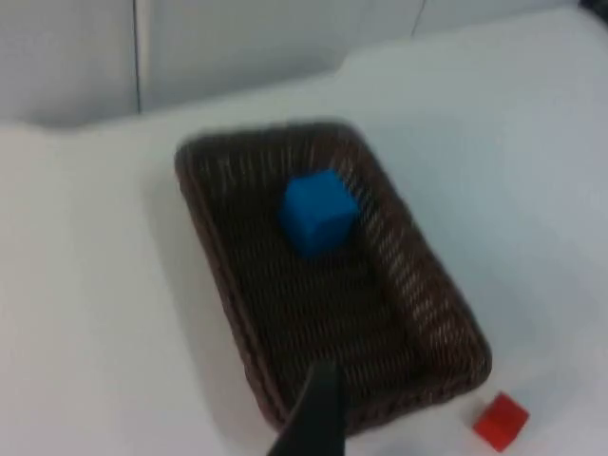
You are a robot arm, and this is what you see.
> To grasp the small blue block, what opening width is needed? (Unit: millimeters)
About 70 millimeters
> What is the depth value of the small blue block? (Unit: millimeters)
About 511 millimeters
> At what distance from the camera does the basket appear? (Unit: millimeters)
About 528 millimeters
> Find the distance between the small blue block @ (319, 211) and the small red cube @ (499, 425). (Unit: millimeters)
About 226 millimeters
